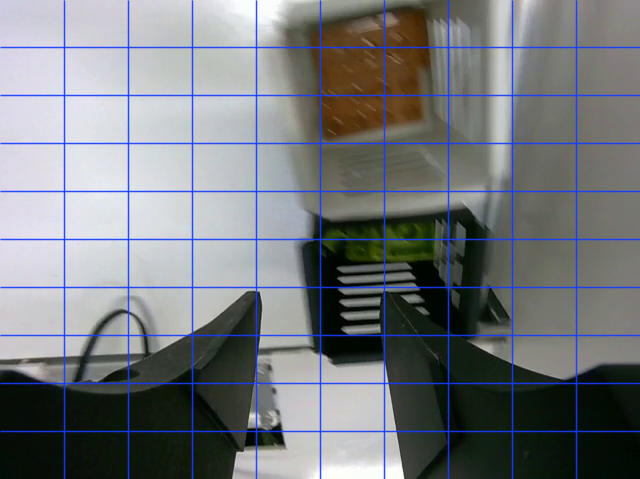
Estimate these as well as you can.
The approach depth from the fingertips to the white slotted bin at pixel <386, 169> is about 3.2 inches.
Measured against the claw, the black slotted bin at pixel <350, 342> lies right.
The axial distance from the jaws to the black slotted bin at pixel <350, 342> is 0.8 inches.
